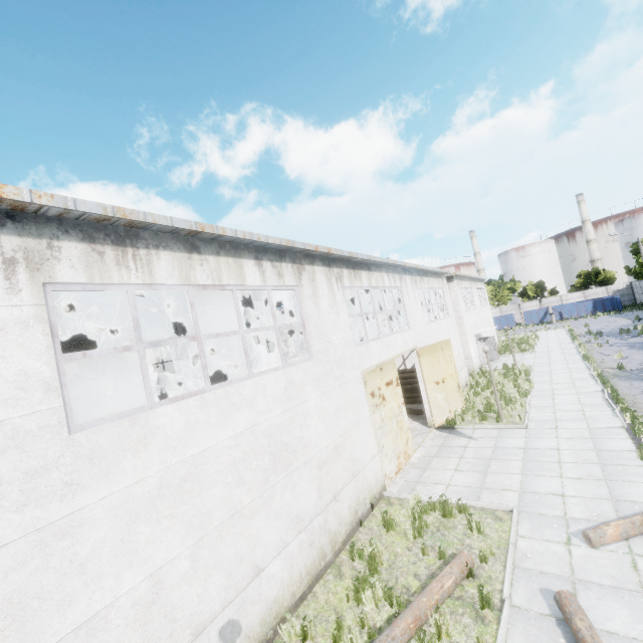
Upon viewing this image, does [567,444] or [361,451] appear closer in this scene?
[361,451]

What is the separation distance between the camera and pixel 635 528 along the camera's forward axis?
22.0ft

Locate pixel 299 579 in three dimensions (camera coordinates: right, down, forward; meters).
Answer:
(-0.47, 5.58, 6.96)

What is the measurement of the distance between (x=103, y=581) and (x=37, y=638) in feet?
2.34

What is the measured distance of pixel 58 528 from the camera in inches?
158

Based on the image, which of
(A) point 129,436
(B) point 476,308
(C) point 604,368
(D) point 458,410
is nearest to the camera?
(A) point 129,436

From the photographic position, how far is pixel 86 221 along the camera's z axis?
496cm

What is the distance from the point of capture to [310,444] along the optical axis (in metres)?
8.09

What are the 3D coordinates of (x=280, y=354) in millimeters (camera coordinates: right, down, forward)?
(-1005, 807, 7941)

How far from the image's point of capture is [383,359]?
12.4 m

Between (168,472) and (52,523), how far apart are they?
4.87 ft

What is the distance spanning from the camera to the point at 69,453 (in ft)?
13.9

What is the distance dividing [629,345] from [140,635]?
32.4 meters

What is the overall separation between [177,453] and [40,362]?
2.40 m

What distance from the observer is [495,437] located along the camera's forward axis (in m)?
13.0

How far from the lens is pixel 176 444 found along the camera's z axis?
539 centimetres

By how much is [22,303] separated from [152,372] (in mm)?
33381

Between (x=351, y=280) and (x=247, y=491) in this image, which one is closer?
(x=247, y=491)

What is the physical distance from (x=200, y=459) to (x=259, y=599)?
3002mm

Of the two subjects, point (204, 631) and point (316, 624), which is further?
point (316, 624)

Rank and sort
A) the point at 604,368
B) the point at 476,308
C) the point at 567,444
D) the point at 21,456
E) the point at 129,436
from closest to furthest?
the point at 21,456, the point at 129,436, the point at 567,444, the point at 604,368, the point at 476,308

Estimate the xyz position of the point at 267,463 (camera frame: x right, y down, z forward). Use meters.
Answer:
(-1.15, 3.04, 6.87)

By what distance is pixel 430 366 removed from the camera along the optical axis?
15.7 meters
